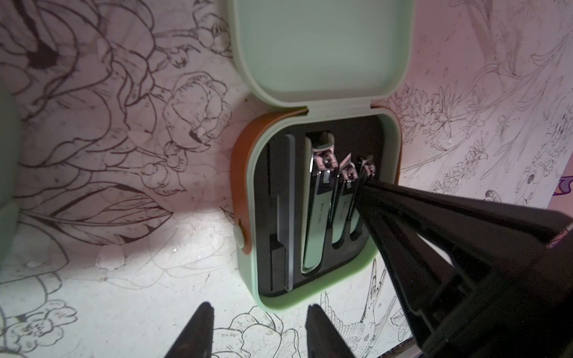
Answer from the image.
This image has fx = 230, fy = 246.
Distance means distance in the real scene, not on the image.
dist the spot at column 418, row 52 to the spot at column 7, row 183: 22cm
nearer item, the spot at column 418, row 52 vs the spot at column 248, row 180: the spot at column 248, row 180
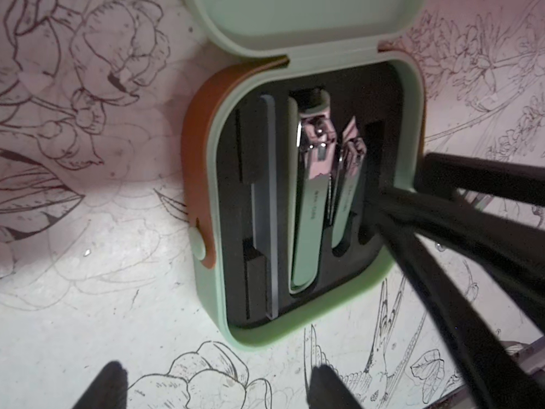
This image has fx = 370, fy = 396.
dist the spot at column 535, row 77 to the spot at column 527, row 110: 2cm
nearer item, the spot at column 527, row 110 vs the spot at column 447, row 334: the spot at column 447, row 334
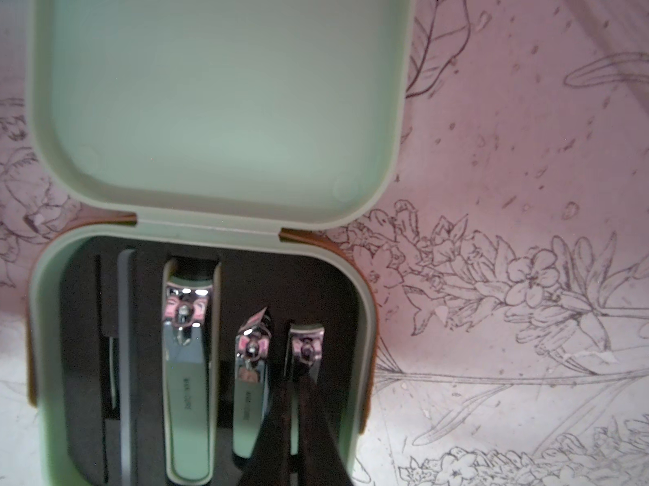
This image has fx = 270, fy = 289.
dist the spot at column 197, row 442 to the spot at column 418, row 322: 9cm
